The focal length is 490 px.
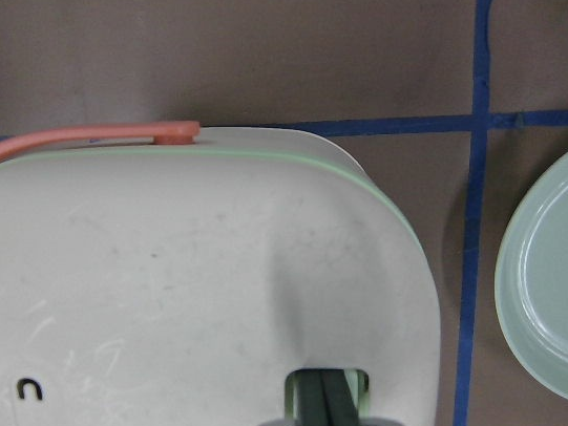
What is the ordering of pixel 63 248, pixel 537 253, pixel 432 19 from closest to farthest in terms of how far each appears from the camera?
pixel 63 248
pixel 432 19
pixel 537 253

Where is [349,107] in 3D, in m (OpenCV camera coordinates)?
(0.041, -0.066, 0.308)

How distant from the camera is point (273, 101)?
30.9 cm

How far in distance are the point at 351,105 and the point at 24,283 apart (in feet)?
0.717

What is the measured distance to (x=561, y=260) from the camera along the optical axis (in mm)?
315

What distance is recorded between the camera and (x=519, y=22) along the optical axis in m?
0.290

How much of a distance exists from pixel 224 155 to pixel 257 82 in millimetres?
165

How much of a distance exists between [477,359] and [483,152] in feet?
0.487

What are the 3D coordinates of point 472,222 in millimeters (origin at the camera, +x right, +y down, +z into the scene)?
(125, 7, 322)

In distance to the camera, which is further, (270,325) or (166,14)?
(166,14)

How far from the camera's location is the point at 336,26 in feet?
0.972

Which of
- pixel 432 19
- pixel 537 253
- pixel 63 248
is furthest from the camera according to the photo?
pixel 537 253

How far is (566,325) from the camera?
32.6 centimetres

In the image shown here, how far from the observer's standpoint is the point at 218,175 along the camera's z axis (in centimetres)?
14.9

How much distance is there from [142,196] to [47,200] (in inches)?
1.17

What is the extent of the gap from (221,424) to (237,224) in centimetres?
6.6

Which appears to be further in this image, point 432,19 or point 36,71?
point 36,71

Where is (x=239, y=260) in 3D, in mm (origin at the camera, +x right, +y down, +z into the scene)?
(-13, 14, 145)

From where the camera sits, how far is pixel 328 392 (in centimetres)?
14.0

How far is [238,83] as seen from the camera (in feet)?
1.010

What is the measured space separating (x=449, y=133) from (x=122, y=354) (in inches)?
9.43

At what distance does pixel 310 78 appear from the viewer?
0.305m

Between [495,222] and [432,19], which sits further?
[495,222]
